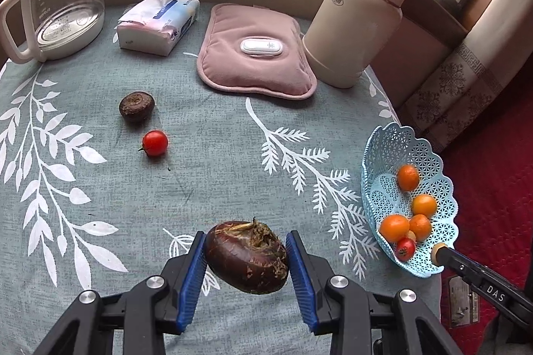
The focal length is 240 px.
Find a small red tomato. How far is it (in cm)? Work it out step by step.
Location: (154, 141)
Edges: (151, 156), (158, 130)
Apparent span = sqrt((158 - 151)**2 + (156 - 130)**2) = 27 px
Physical span ~ 2.8 cm
Distance = focal length * physical span / apparent span = 240 * 2.8 / 27 = 24.9 cm
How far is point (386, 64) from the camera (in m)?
0.638
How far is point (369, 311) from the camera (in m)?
0.061
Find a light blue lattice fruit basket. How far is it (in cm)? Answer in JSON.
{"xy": [393, 146], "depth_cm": 30.7}
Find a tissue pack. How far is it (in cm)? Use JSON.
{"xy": [154, 25], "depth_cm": 26.8}
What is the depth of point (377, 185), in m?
0.301
